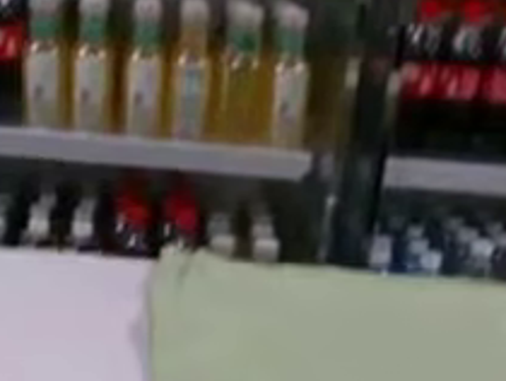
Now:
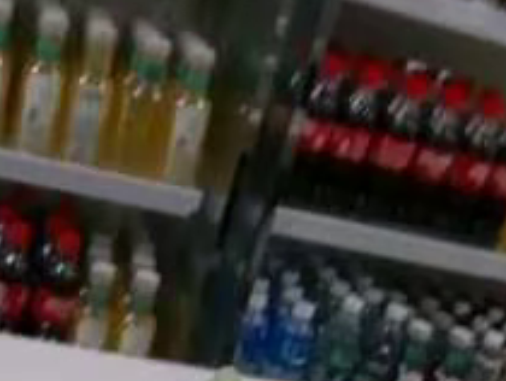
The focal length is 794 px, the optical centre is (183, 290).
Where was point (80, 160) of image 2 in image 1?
[188, 137]
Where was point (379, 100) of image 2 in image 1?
[485, 34]
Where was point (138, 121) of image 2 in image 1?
[240, 92]
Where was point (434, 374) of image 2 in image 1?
out of view
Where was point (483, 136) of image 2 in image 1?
out of view
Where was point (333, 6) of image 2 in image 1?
out of view
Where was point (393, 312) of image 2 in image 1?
out of view
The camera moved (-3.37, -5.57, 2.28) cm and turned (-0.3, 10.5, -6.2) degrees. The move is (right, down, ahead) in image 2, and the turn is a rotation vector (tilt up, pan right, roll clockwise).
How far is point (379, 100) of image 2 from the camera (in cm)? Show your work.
Same point in image 1: (485, 34)
Lens distortion: small
Corrected for the turn = (485, 34) rotated by (0.3, -10.5, 6.2) degrees = (352, 68)
Parallax in y = 68 - 100 = -32 px
Pixels from centre = 68 - 290 = -222 px
Depth = (focal length * move down - pixels from centre * move ahead) / parallax = (794 * (-5.57) - (-222) * 2.28) / (-32) = (-4422.58 - (-506.16)) / (-32) = -3916.42 / (-32) = 122.4 cm
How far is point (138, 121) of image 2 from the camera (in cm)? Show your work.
Same point in image 1: (240, 92)
Lens distortion: small
Corrected for the turn = (240, 92) rotated by (0.3, -10.5, 6.2) degrees = (116, 87)
Parallax in y = 87 - 121 = -34 px
Pixels from centre = 87 - 290 = -203 px
Depth = (focal length * move down - pixels from centre * move ahead) / parallax = (794 * (-5.57) - (-203) * 2.28) / (-34) = (-4422.58 - (-462.84)) / (-34) = -3959.74 / (-34) = 116.5 cm
